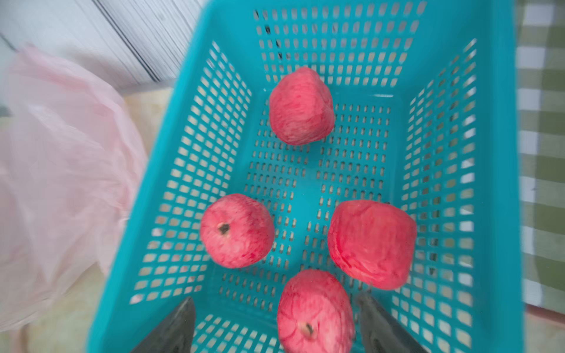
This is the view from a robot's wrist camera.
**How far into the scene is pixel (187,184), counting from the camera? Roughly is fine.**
Close to 7 in.

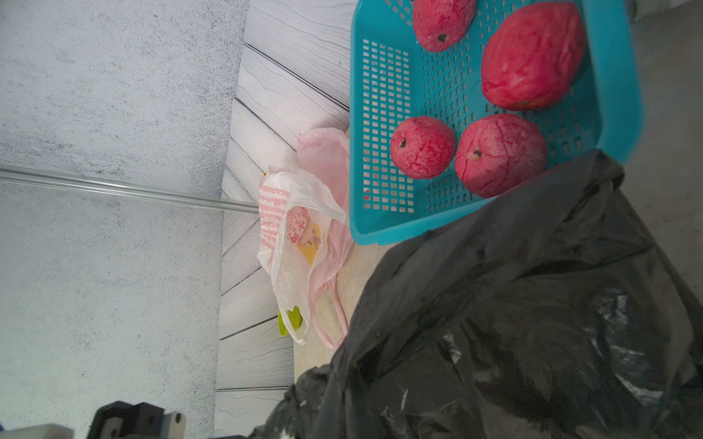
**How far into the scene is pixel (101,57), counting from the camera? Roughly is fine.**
Close to 17 in.

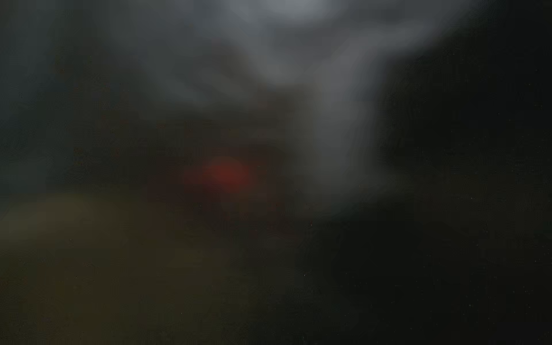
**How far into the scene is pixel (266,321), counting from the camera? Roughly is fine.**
Close to 3 in.

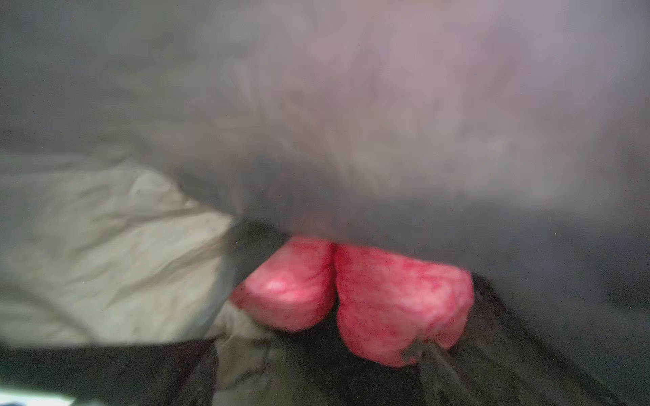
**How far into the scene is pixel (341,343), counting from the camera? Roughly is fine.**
Close to 6 in.

